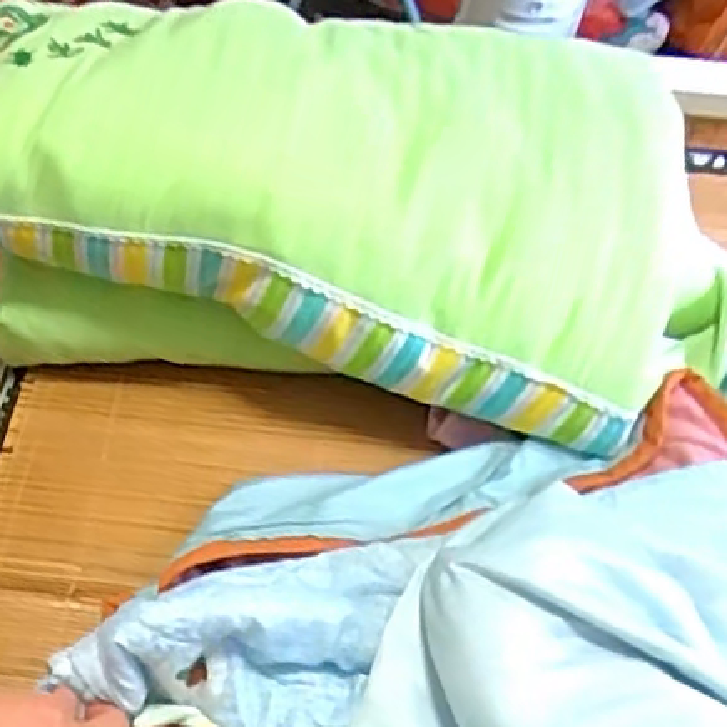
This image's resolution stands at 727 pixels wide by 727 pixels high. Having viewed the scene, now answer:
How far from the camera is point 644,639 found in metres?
0.452

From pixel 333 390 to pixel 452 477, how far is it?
0.111 meters

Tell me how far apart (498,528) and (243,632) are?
0.144 m

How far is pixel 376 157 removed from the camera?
2.028 ft

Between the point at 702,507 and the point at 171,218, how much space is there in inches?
13.72

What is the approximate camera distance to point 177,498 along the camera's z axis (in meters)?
0.624

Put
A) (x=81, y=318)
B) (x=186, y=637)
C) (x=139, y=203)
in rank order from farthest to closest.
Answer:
1. (x=81, y=318)
2. (x=139, y=203)
3. (x=186, y=637)

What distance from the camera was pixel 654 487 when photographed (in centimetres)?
57.0

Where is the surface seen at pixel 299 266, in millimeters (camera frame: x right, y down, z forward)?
(-41, -57, 581)

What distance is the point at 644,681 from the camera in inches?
17.26

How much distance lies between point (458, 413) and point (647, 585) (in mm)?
207

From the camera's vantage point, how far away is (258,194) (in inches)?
23.16

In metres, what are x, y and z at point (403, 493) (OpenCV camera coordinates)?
(0.023, 0.084, 0.609)

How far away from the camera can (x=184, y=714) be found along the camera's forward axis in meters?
0.512

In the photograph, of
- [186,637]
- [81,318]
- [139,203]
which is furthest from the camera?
[81,318]

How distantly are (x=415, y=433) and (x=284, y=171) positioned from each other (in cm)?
20.5

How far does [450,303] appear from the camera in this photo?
0.609 m

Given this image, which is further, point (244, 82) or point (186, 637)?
point (244, 82)

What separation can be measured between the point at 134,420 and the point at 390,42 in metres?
0.325

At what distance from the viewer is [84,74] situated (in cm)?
61.7

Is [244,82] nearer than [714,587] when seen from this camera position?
No

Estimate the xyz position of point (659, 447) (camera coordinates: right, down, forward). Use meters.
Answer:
(0.179, 0.054, 0.622)
